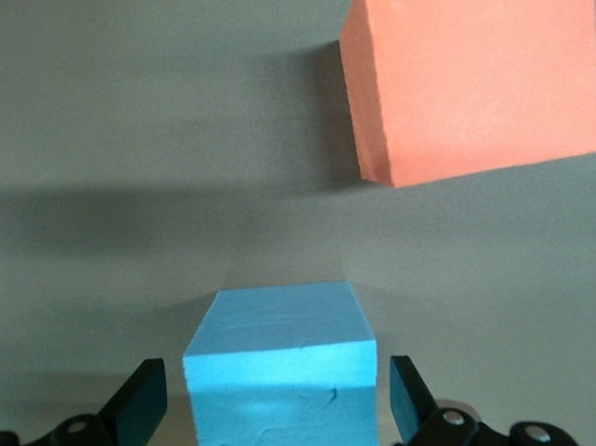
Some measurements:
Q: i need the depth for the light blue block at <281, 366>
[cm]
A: 12.0 centimetres
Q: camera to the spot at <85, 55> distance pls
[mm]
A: 161 millimetres
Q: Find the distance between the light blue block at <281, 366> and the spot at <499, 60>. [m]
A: 0.111 metres
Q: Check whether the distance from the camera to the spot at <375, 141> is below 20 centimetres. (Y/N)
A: Y
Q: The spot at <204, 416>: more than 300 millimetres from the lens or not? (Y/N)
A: N
